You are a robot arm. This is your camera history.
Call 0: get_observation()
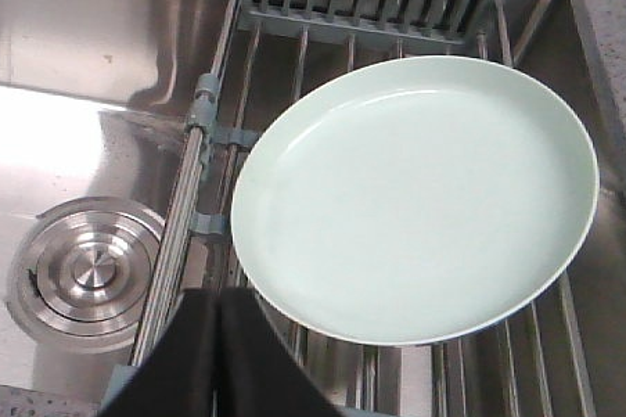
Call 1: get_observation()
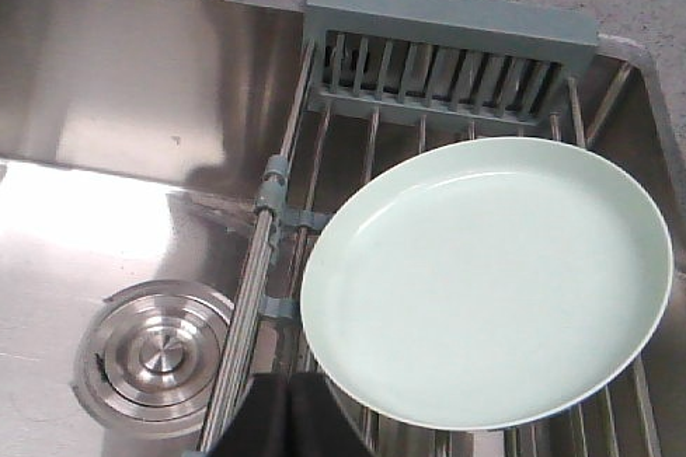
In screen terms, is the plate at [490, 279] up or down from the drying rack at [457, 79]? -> Down
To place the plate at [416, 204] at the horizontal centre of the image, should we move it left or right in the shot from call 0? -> Left
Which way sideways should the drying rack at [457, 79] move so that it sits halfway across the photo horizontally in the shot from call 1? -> Left
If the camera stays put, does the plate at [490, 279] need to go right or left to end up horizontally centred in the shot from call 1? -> Left
